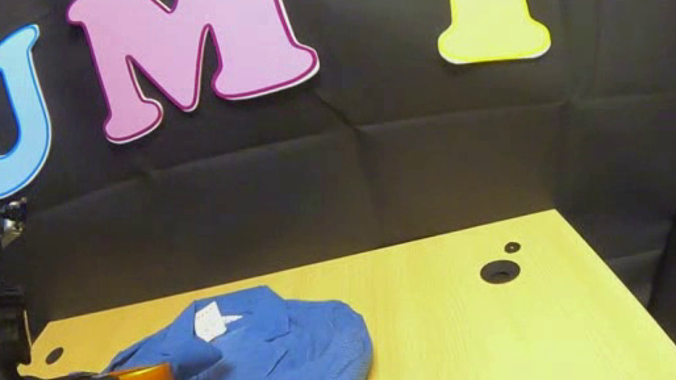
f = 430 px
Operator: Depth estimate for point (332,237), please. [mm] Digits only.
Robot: 686
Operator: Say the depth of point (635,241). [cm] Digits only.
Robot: 66.3
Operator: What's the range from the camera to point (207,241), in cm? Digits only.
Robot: 69.6
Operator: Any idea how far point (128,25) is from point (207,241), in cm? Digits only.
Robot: 42.4
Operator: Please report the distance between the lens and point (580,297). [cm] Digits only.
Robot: 42.6
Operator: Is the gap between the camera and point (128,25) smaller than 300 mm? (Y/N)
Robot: N
